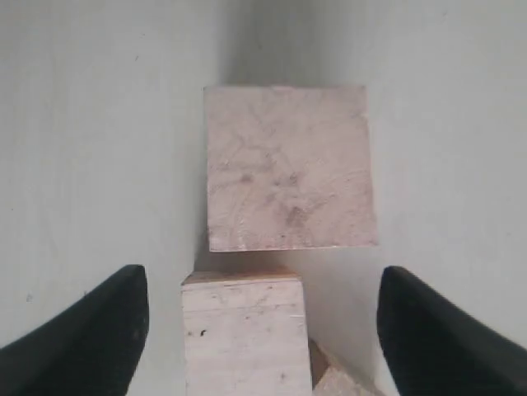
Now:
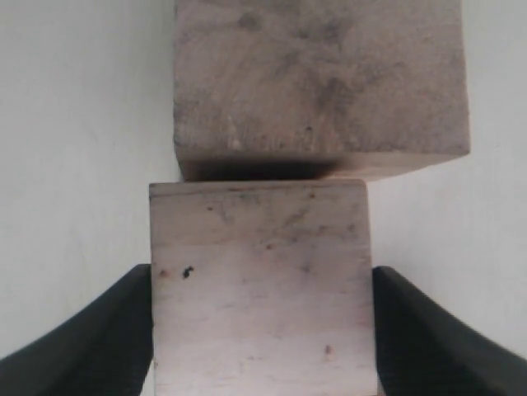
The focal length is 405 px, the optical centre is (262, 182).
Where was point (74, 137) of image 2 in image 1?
[150, 203]
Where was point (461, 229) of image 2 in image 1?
[428, 239]
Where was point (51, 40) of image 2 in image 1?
[127, 140]
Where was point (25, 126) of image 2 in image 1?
[118, 200]
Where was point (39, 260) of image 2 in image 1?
hidden
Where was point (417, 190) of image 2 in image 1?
[392, 214]
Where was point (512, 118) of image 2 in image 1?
[463, 151]
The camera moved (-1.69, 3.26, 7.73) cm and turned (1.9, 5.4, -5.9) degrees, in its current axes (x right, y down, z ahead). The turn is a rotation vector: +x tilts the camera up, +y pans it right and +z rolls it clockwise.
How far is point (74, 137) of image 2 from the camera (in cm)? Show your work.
Match in image 1: (150, 203)
Lens distortion: small
With the camera's turn undone = (150, 203) rotated by (-1.9, -5.4, 5.9) degrees = (105, 203)
Disparity in y = 203 - 137 = 66 px
Pixels from centre = 203 - 182 = 21 px
Depth = (focal length × move down - pixels from centre × move ahead) / disparity = (405 × 3.26 - 21 × 7.73) / 66 = (1320.3 - 162.33) / 66 = 1157.97 / 66 = 17.5 cm
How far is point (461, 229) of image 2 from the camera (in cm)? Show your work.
Match in image 1: (428, 239)
Lens distortion: small
With the camera's turn undone = (428, 239) rotated by (-1.9, -5.4, 5.9) degrees = (379, 265)
Disparity in x = 379 - 461 = -82 px
Pixels from centre = 379 - 262 = 117 px
Depth = (focal length × move right - pixels from centre × move ahead) / disparity = (405 × (-1.69) - 117 × 7.73) / (-82) = (-684.45 - 904.41) / (-82) = -1588.86 / (-82) = 19.4 cm
